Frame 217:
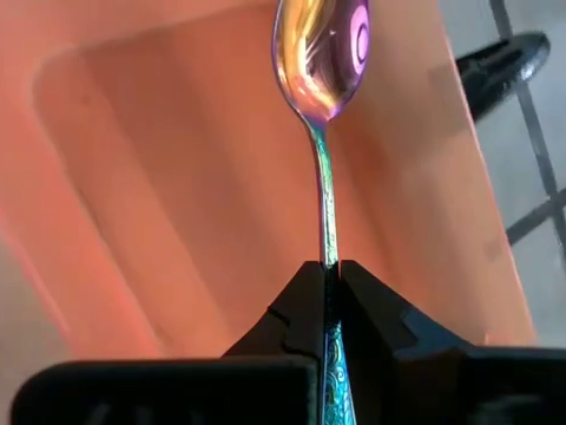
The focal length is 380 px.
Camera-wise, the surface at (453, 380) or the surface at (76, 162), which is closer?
the surface at (453, 380)

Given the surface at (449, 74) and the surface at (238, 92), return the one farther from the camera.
the surface at (238, 92)

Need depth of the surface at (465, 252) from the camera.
14.1cm

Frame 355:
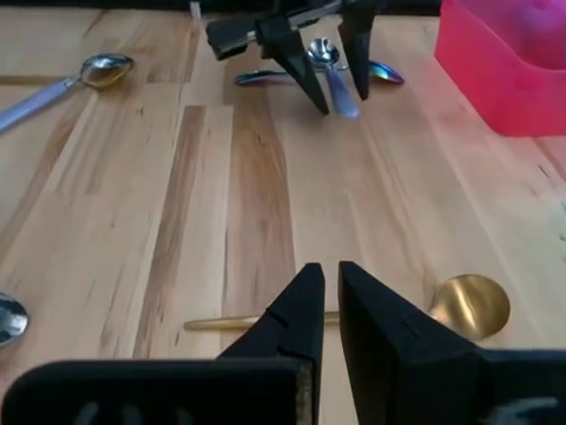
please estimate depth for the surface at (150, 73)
38.9cm

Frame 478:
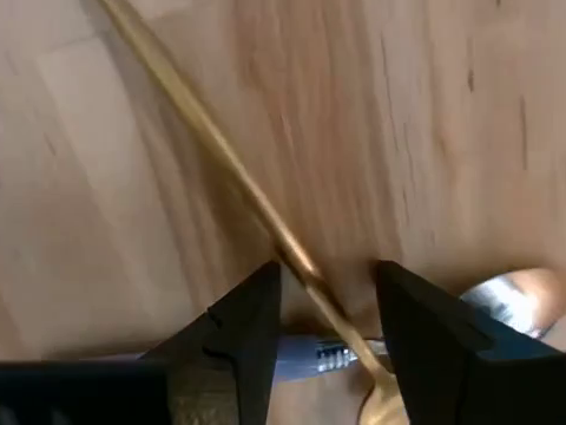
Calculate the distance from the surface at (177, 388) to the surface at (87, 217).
7.7cm

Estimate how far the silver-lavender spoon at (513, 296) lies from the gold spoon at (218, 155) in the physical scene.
9.5cm

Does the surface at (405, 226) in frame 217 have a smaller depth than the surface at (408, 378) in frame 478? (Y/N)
N

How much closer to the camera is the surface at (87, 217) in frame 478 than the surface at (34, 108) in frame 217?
3.4cm

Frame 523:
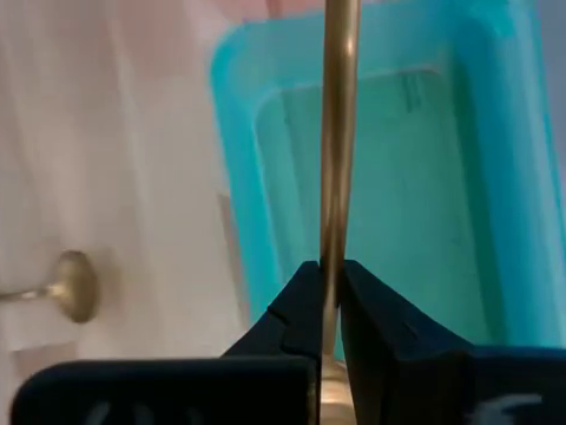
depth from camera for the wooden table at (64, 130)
21.8cm

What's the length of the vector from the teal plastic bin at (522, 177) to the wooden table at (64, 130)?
23.8cm

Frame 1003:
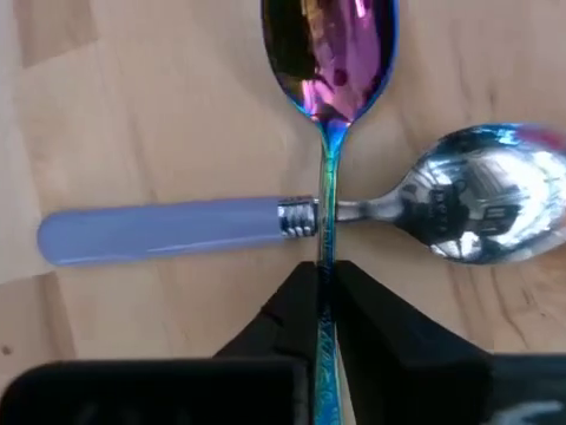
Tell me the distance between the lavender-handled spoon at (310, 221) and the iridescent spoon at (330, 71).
3.7cm

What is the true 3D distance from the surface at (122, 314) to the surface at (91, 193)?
3.8cm

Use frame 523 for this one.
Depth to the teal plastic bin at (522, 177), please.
16.7cm

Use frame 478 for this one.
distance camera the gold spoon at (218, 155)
9.6cm

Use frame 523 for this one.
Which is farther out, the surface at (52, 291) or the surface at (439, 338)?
the surface at (52, 291)

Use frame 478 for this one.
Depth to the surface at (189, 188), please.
9.9cm

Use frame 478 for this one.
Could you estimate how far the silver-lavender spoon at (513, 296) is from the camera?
11.2cm

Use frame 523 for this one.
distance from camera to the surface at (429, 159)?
20.8cm

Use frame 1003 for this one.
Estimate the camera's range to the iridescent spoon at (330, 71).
9.1cm

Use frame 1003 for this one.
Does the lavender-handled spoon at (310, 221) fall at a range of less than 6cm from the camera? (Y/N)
N

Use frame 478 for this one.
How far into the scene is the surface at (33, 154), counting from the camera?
9.4cm

